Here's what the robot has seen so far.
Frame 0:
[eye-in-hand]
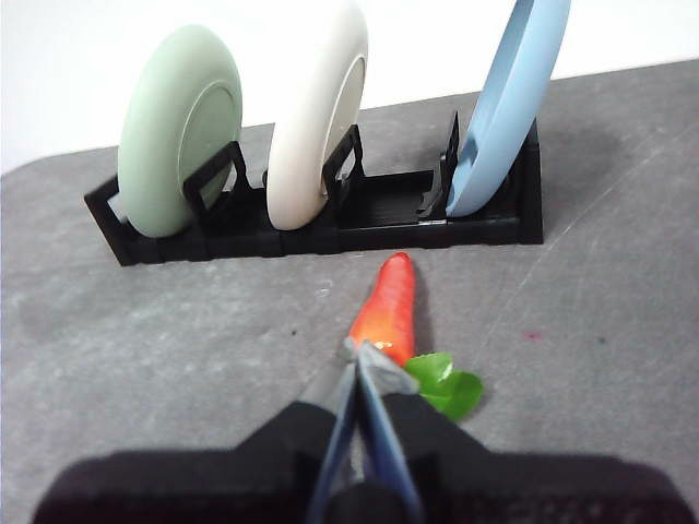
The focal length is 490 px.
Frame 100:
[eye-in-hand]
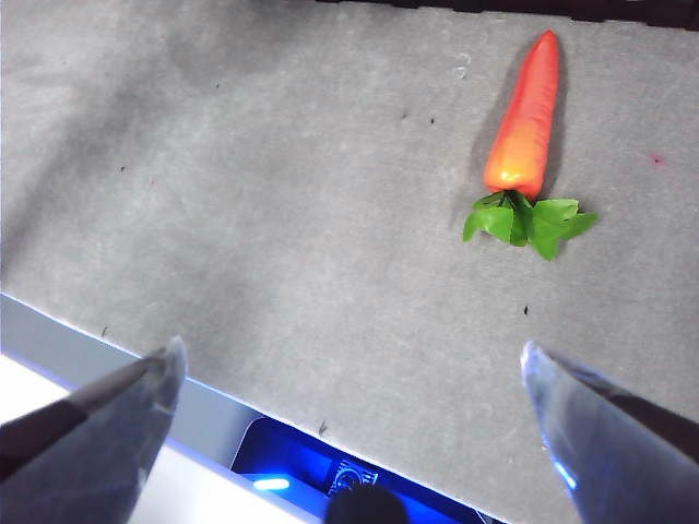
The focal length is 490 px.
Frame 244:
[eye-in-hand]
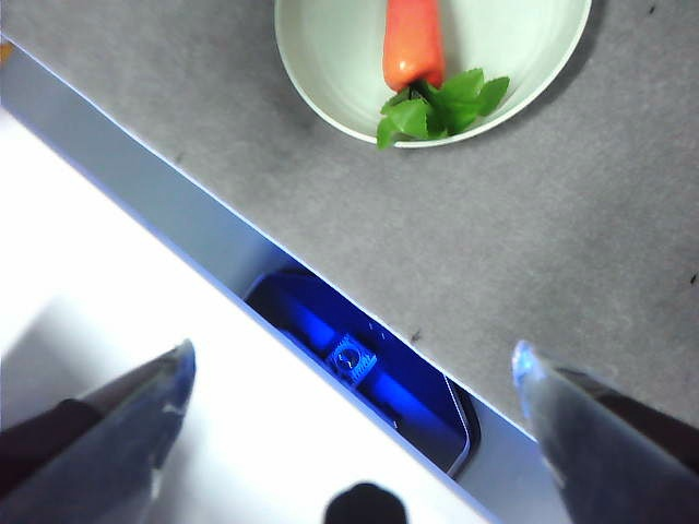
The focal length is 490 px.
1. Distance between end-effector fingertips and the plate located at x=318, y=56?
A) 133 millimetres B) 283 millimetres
B
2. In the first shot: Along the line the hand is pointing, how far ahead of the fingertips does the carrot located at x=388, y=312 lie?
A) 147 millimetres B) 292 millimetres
A
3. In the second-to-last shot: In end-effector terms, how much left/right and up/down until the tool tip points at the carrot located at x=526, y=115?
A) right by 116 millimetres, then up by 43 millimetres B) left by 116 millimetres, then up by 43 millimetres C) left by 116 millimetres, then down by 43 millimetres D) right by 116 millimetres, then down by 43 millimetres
A
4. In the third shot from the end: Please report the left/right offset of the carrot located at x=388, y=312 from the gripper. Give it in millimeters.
right by 19 millimetres
